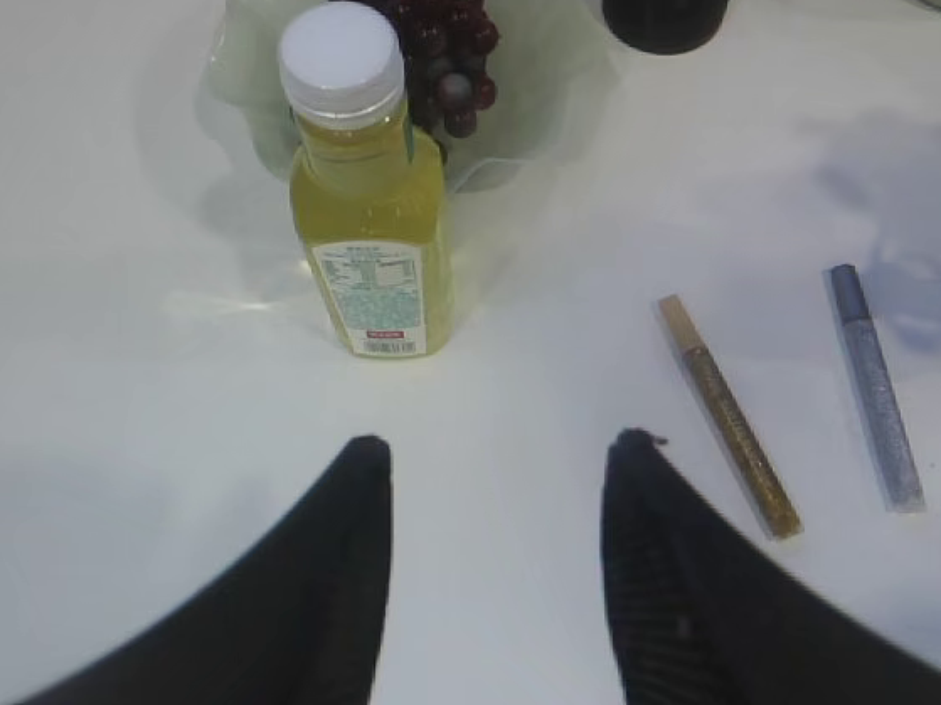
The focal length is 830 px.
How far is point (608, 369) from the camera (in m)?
0.432
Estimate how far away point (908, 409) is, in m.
0.422
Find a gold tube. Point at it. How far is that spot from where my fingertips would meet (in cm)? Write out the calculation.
Where the fingertips would meet: at (497, 491), depth ≈ 12.0 cm
Gold tube: at (729, 414), depth ≈ 40.9 cm
Forward = object depth - fingertip depth = 40.9 - 12.0 = 28.9 cm
Right of the fingertips ≈ 12.0 cm
Down from the fingertips ≈ 3.8 cm
Distance = sqrt(forward^2 + right^2 + down^2) = sqrt(28.9^2 + 12.0^2 + 3.8^2) = 31.5 cm
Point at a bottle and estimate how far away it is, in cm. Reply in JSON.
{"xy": [367, 201], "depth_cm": 31.4}
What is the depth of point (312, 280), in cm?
45.6
